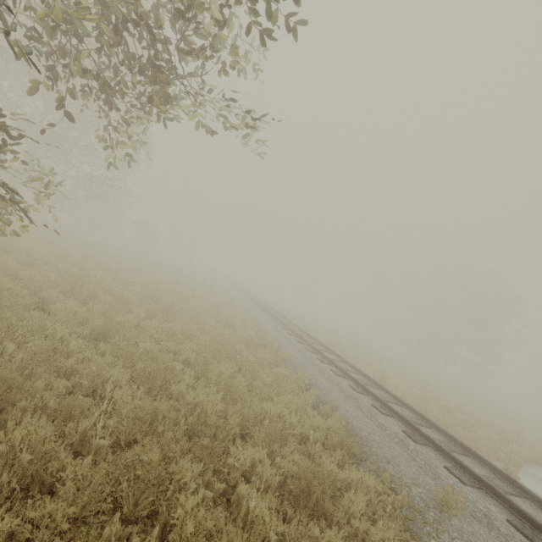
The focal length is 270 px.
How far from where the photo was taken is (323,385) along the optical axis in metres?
8.80

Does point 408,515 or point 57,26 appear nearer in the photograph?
point 57,26

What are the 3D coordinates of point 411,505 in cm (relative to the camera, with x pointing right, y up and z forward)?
(239, -399, 462)

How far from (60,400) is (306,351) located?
9789 mm

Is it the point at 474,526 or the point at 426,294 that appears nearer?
the point at 474,526

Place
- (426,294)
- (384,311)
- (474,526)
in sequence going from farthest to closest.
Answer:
(384,311) → (426,294) → (474,526)

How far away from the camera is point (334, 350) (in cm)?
1722

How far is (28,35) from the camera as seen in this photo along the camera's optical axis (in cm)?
404

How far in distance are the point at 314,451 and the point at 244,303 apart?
55.5 ft

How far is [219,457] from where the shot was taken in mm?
4340

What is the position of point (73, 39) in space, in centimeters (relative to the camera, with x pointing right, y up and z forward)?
(-1332, 1560, 1825)

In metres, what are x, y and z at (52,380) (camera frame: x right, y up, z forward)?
(-3.33, -1.67, 4.12)

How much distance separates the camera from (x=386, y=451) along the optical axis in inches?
233

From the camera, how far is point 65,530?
2598 millimetres

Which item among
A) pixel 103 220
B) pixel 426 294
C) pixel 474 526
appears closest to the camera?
pixel 474 526

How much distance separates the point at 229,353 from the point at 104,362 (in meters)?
4.13

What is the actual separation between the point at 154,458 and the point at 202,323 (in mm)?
8143

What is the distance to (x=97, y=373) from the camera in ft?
15.1

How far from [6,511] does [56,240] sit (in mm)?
16993

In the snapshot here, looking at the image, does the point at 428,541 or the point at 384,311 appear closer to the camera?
the point at 428,541

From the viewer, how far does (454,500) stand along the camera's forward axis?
454 cm

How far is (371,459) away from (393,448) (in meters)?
0.93
